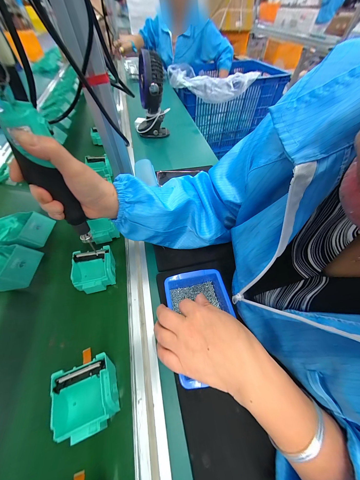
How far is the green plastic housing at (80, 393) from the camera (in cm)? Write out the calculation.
Edge pixels: (104, 352), (55, 442)
Physical size ≈ 14.2 cm
Apparent size = √((104 − 55)² + (442 − 352)²) = 102 px
Focal length ≈ 170 px
Distance from the camera = focal length × physical size / apparent size = 170 × 14.2 / 102 = 23.7 cm
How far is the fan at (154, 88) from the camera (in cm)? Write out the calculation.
Edge pixels: (153, 51), (152, 138)
Physical size ≈ 31.9 cm
Apparent size = √((153 − 152)² + (138 − 51)²) = 87 px
Distance from the camera = focal length × physical size / apparent size = 170 × 31.9 / 87 = 62.3 cm
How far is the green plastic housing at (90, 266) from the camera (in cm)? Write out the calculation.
Edge pixels: (91, 251), (91, 293)
Physical size ≈ 8.7 cm
Apparent size = 293 − 251 = 42 px
Distance from the camera = focal length × physical size / apparent size = 170 × 8.7 / 42 = 35.2 cm
